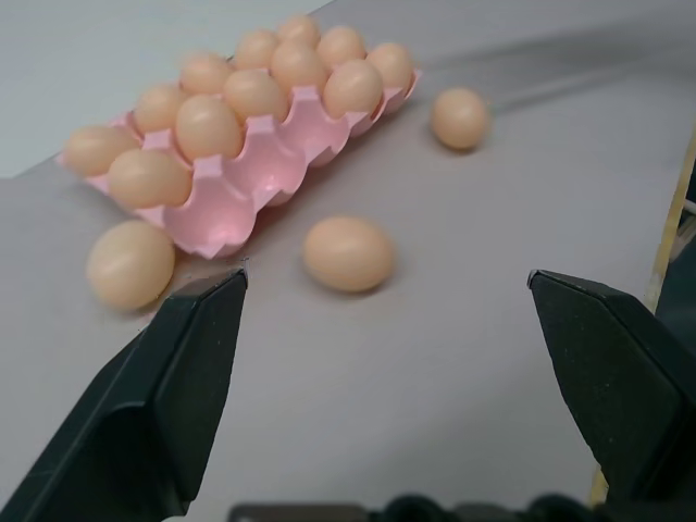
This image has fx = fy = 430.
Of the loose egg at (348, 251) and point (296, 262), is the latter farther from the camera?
yes
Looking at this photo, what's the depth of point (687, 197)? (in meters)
0.284 m
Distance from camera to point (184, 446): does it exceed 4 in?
no
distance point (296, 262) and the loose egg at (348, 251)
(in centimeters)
4.5 cm
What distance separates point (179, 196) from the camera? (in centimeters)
23.7 cm
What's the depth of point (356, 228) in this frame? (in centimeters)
21.6 cm
